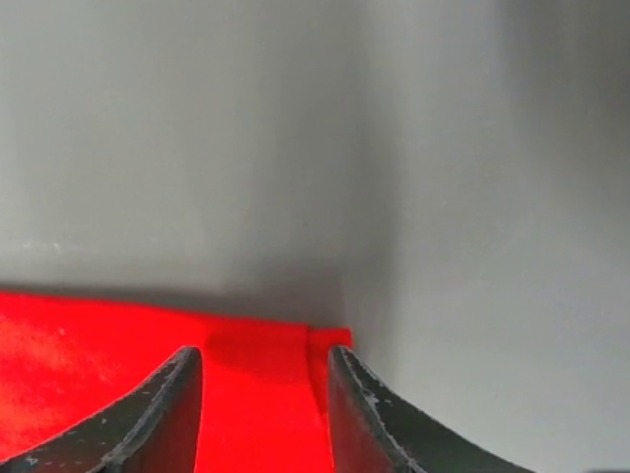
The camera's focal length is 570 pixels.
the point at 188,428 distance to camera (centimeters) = 11.4
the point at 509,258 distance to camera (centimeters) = 15.1
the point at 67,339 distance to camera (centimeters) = 16.5
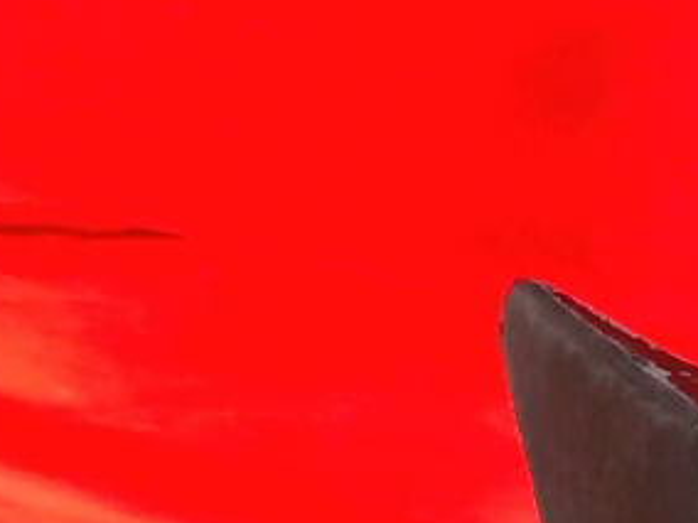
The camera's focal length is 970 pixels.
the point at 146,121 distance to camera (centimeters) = 23.1
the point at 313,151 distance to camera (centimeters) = 22.4
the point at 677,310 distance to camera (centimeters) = 21.7
